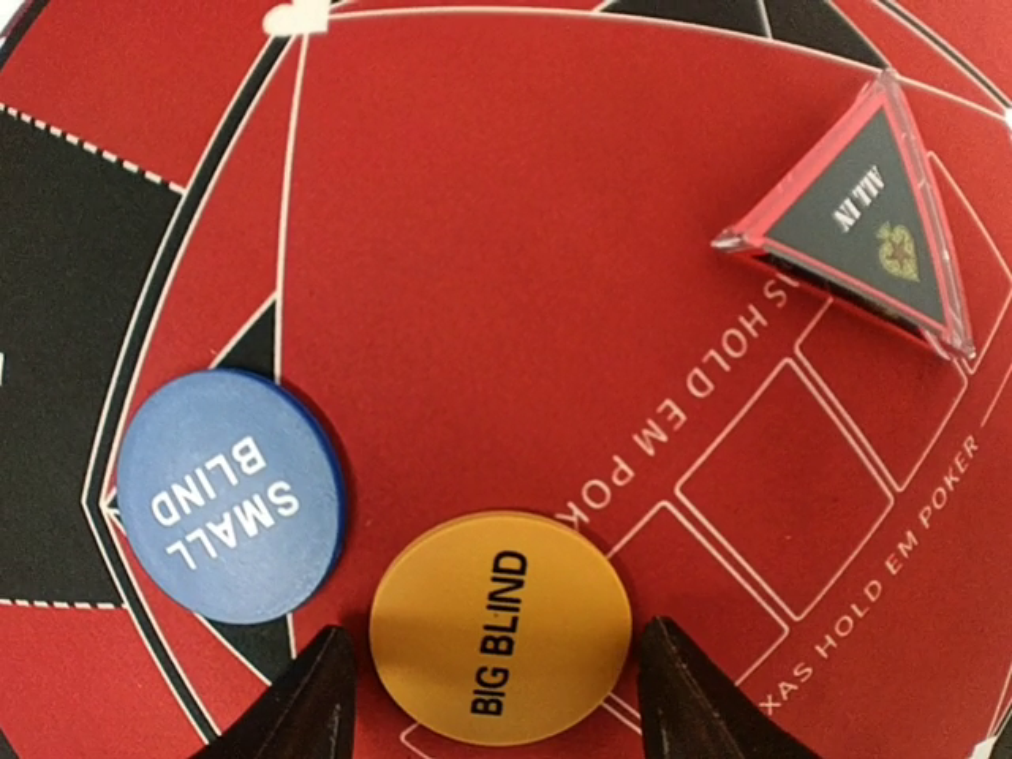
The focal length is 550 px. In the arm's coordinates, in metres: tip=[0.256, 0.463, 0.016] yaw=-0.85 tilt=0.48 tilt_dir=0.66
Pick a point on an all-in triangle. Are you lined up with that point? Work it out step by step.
All-in triangle: pixel (851, 222)
Where the gripper would land: (499, 651)
Error right in the image ≈ 0.074 m
Error up in the image ≈ 0.083 m
Image right, in the arm's axes = (cos(yaw), sin(yaw)) = (cos(-0.85), sin(-0.85)) = (0.660, -0.751)
Image up, in the arm's axes = (-sin(yaw), cos(yaw)) = (0.751, 0.660)
Move = error right × image right + error up × image up = 0.074 × (0.660, -0.751) + 0.083 × (0.751, 0.660) = (0.111, -0.001) m
New position = tip + move = (0.256, 0.463) + (0.111, -0.001) = (0.367, 0.462) m
Length of the move = √(0.111² + (-0.001)²) = 0.111 m
Lined up (within 0.02 m)? 0.111 ≥ 0.02, so no
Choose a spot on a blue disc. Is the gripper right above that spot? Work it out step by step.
Blue disc: pixel (230, 483)
Where the gripper would land: (499, 651)
Error right in the image ≈ -0.048 m
Error up in the image ≈ 0.033 m
Image right, in the arm's axes = (cos(yaw), sin(yaw)) = (cos(-0.85), sin(-0.85)) = (0.660, -0.751)
Image up, in the arm's axes = (-sin(yaw), cos(yaw)) = (0.751, 0.660)
Move = error right × image right + error up × image up = -0.048 × (0.660, -0.751) + 0.033 × (0.751, 0.660) = (-0.007, 0.058) m
New position = tip + move = (0.256, 0.463) + (-0.007, 0.058) = (0.249, 0.521) m
Length of the move = √((-0.007)² + 0.058²) = 0.058 m
Lined up (within 0.02 m)? 0.058 ≥ 0.02, so no
